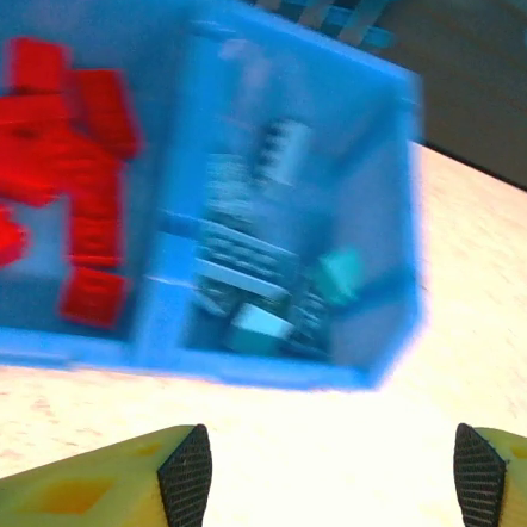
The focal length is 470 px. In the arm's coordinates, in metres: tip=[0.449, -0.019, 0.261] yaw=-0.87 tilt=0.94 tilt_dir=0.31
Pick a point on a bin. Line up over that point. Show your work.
Bin: pixel (216, 68)
Where the gripper would land: (159, 453)
Gap right in the image ≈ -0.012 m (as if seen from straight overhead; perspective puts the point's pixel right of the landing spot)
Gap up in the image ≈ 0.217 m
Image right, in the arm's axes = (cos(yaw), sin(yaw)) = (cos(-0.87), sin(-0.87)) = (0.645, -0.764)
Image up, in the arm's axes = (-sin(yaw), cos(yaw)) = (0.764, 0.645)
Move = gap right * image right + gap up * image up = -0.012 * (0.645, -0.764) + 0.217 * (0.764, 0.645) = (0.158, 0.149) m
New position = tip + move = (0.449, -0.019) + (0.158, 0.149) = (0.607, 0.130) m
Length of the move = sqrt(0.158^2 + 0.149^2) = 0.217 m
Lined up already (within 0.02 m)? 0.217 >= 0.02, so no
